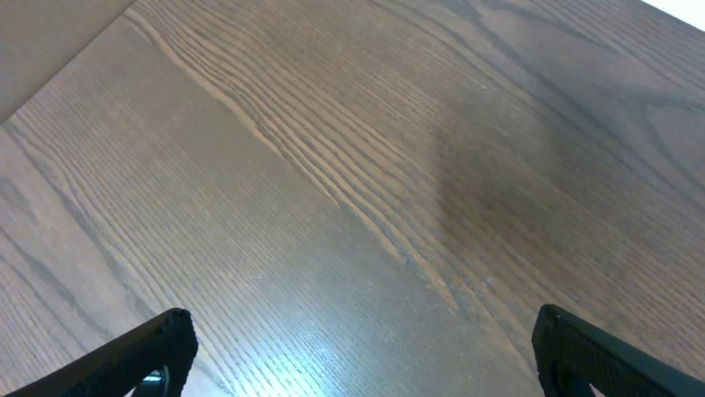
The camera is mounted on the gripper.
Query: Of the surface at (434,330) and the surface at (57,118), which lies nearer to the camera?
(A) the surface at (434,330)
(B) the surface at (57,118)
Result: A
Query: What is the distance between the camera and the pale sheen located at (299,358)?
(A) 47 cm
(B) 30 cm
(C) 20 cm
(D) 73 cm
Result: B
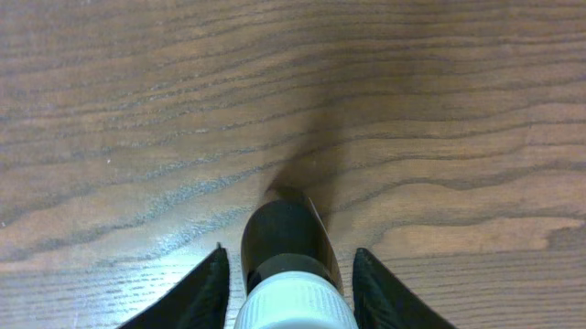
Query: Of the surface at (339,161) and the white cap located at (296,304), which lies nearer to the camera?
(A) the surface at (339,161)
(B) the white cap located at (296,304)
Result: B
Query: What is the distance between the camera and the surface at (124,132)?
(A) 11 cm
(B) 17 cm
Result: B
